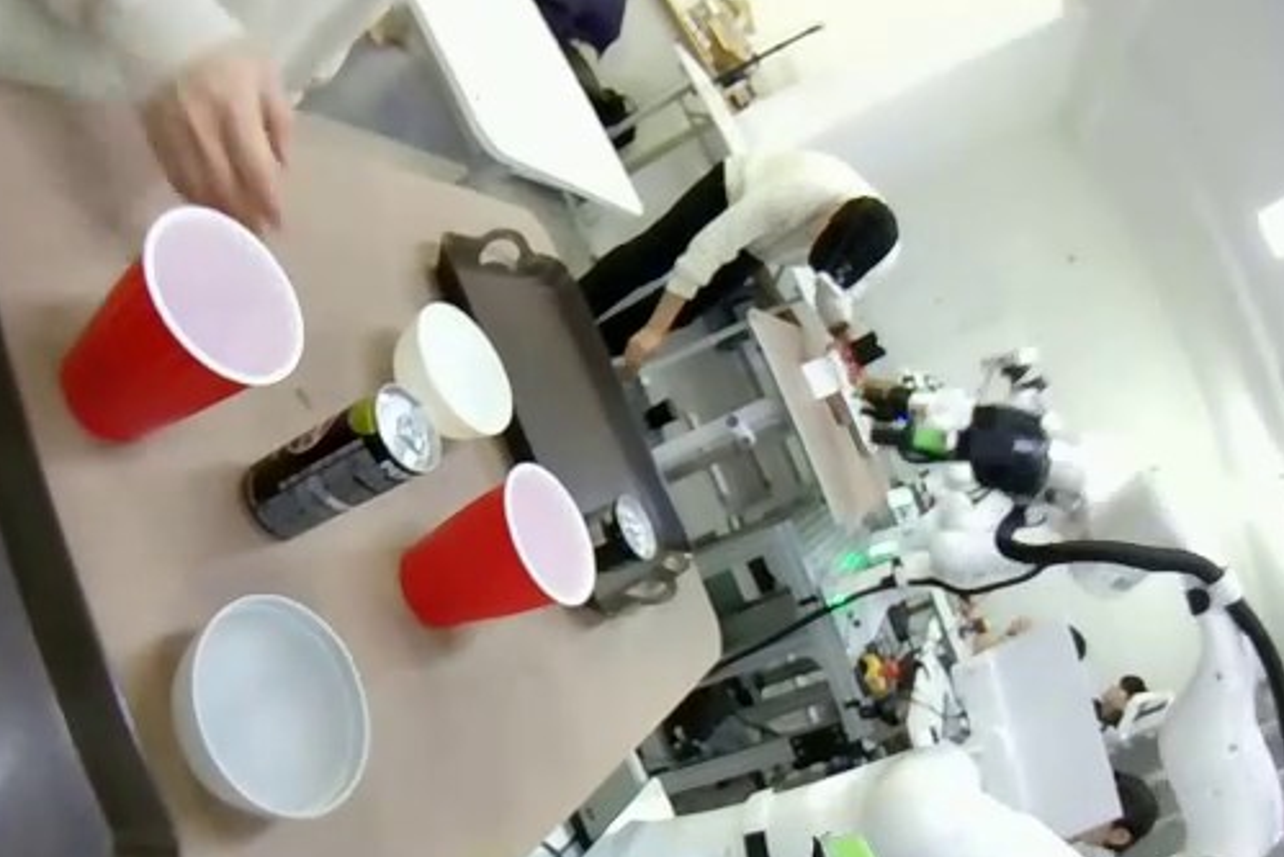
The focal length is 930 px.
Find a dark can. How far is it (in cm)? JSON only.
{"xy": [376, 446], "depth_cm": 47.3}
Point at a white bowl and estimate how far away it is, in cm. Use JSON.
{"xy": [268, 691], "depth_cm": 47.8}
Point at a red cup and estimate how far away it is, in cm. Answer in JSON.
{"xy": [147, 371], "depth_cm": 38.5}
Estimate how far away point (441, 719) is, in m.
0.61
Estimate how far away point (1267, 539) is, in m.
3.04
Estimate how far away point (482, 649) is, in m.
0.68
